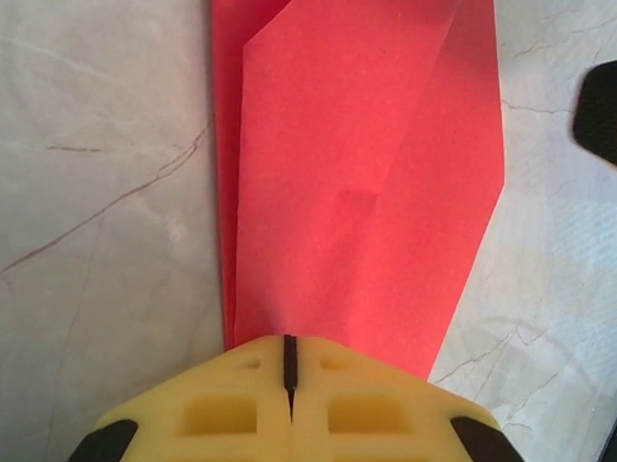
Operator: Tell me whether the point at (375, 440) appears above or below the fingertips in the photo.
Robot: The point at (375, 440) appears below the fingertips in the photo.
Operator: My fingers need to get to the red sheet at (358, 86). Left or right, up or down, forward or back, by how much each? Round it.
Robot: 1 centimeter right, 4 centimeters up and 3 centimeters forward.
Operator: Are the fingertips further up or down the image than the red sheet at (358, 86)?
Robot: The fingertips are further down in the image.
